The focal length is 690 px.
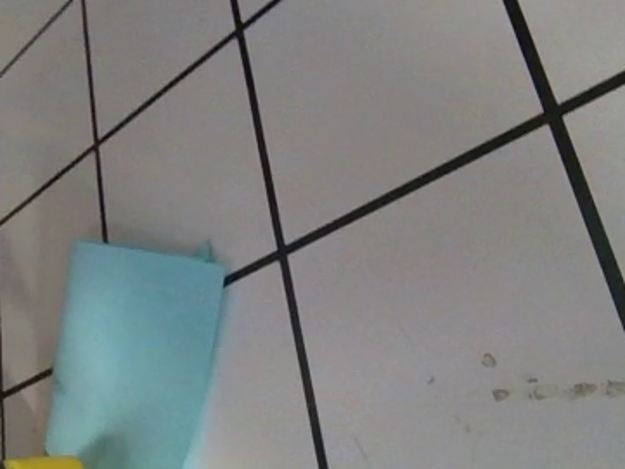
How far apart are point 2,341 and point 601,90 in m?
0.311

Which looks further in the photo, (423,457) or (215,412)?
(215,412)

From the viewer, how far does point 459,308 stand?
0.197 m

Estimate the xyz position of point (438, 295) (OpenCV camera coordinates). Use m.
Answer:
(0.037, 0.018, 0.201)

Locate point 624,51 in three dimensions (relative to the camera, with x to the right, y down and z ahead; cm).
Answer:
(8.0, -4.7, 18.4)

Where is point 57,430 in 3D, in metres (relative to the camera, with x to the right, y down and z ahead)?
(-0.118, 0.091, 0.306)

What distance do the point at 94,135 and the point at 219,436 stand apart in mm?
172

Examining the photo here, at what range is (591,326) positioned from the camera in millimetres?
173

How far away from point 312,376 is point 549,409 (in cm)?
7.8

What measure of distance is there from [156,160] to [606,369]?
0.204 meters

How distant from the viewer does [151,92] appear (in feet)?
1.030

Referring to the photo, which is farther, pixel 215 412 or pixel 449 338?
pixel 215 412

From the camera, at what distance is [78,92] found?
1.169 ft

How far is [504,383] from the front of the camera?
18.3 cm

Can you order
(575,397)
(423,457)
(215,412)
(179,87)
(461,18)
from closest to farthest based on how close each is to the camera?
1. (575,397)
2. (423,457)
3. (461,18)
4. (215,412)
5. (179,87)

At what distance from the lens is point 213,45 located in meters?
0.292

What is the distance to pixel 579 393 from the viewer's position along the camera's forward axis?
0.171m

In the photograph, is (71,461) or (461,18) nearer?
(461,18)

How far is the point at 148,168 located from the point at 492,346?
0.179 meters

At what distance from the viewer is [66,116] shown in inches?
14.13

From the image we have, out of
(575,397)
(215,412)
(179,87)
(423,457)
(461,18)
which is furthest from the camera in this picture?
(179,87)

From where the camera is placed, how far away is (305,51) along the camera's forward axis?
0.258 meters

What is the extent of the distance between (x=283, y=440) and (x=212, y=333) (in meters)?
0.053
